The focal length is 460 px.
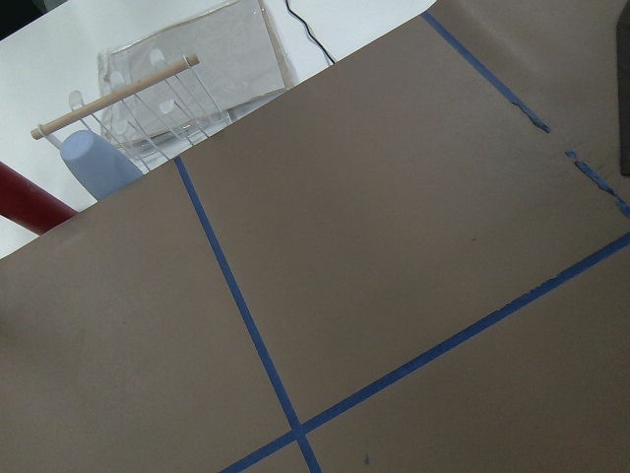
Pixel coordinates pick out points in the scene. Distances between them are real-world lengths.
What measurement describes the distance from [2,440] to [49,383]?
0.263 feet

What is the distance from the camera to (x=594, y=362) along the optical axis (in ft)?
1.383

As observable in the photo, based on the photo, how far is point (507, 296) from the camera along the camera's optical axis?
0.463m

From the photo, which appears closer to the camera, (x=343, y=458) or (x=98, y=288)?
(x=343, y=458)

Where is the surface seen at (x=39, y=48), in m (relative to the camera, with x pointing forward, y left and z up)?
(0.990, 0.599, 0.414)

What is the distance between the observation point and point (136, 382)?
0.520 m

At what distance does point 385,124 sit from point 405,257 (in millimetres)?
183

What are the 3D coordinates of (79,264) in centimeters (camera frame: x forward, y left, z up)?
(60.7, 31.3, -3.4)

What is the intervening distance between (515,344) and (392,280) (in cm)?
13.6

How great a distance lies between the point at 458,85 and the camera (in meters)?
0.579

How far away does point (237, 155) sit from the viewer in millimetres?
618

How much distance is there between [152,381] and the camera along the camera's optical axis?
516 millimetres

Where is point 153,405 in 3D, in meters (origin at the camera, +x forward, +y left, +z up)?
(0.505, 0.179, -0.183)

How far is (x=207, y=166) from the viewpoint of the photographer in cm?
62.2

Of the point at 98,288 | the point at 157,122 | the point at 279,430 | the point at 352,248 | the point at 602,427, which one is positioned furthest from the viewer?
the point at 157,122

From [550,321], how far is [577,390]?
6.5 cm

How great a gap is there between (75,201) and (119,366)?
380mm

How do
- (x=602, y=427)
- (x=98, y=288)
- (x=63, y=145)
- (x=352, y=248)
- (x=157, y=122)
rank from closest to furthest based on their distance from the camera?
1. (x=602, y=427)
2. (x=352, y=248)
3. (x=98, y=288)
4. (x=63, y=145)
5. (x=157, y=122)

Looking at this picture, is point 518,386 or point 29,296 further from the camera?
point 29,296

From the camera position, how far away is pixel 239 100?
0.781 metres

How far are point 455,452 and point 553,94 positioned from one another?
0.417 m

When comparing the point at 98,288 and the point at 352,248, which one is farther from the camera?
the point at 98,288

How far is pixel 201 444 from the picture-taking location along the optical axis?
0.476 m
